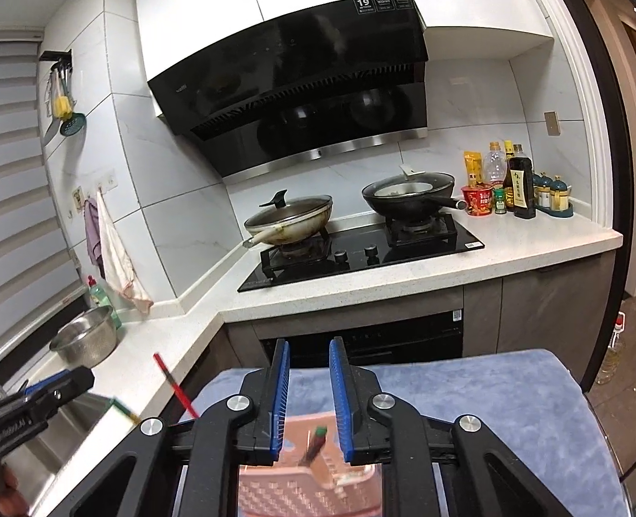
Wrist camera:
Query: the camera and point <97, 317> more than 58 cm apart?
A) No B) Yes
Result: B) Yes
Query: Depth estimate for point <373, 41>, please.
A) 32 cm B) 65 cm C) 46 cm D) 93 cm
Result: B) 65 cm
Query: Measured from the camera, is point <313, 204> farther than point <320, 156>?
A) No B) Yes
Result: A) No
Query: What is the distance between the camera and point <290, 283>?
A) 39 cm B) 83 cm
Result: B) 83 cm
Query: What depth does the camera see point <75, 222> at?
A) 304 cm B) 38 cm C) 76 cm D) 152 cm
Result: C) 76 cm
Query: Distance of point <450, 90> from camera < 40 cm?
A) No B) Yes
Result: A) No
